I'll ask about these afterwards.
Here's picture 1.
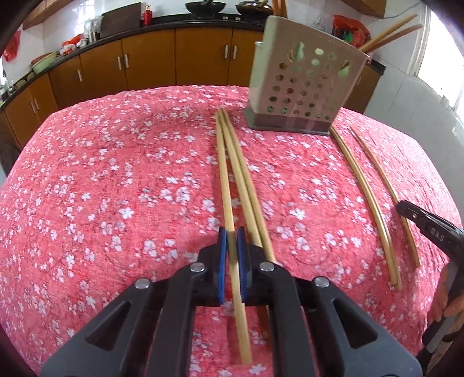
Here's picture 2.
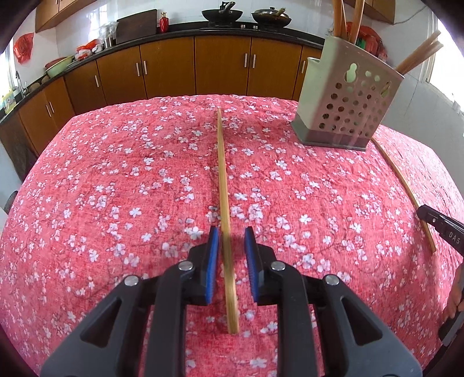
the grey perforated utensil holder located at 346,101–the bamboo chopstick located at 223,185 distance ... 17.4 cm
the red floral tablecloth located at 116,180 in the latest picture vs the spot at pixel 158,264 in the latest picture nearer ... The spot at pixel 158,264 in the latest picture
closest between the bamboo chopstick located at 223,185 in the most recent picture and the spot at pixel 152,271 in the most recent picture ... The spot at pixel 152,271 in the most recent picture
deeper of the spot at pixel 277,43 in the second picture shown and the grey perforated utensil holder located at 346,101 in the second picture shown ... The spot at pixel 277,43 in the second picture shown
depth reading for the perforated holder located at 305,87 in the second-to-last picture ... 16.9 cm
